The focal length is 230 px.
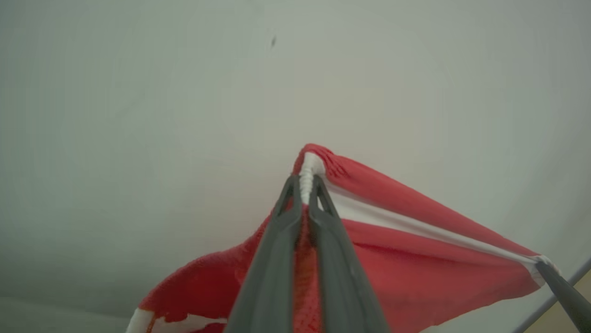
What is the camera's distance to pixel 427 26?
34.9cm

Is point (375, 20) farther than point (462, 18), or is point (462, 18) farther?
point (462, 18)

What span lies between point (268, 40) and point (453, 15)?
32.8 cm

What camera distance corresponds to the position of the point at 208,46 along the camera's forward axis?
0.719ft

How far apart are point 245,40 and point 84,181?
0.224 m

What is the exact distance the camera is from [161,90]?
221mm

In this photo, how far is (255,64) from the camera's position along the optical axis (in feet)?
0.777

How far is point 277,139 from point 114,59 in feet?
0.584

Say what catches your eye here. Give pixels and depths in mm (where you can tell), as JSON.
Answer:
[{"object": "pale plain backdrop", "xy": [135, 115], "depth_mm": 221}, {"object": "garment", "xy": [406, 259]}]

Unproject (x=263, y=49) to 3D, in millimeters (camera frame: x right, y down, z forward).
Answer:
(-32, -121, 234)

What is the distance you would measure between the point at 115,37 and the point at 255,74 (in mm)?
129

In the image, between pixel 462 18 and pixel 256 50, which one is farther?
pixel 462 18

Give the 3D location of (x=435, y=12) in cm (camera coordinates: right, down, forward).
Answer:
(21.7, -23.9, 34.3)

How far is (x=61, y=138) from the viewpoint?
0.209 meters

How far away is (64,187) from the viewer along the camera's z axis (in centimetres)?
22.3

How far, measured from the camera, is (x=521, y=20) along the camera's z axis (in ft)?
1.304

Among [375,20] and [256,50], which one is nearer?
[256,50]

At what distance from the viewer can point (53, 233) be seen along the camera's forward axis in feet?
0.769
